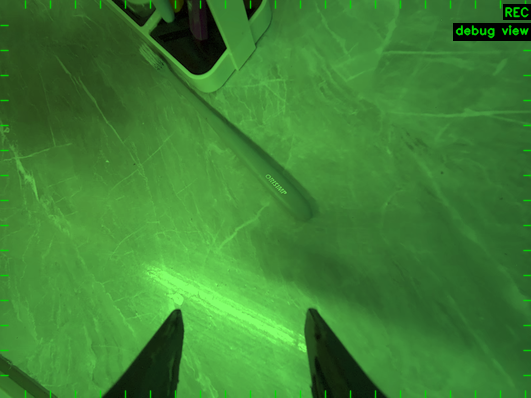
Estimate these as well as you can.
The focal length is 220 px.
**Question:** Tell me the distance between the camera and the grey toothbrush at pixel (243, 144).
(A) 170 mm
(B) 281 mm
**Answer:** A

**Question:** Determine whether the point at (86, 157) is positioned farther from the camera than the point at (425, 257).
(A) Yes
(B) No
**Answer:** A

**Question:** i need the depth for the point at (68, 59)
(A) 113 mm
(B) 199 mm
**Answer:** B

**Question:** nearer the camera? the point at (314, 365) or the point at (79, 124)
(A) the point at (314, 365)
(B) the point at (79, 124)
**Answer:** A

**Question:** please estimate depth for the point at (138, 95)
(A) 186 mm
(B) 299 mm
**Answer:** A

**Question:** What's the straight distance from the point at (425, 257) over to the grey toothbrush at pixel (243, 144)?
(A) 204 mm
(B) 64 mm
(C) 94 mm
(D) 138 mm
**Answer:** D

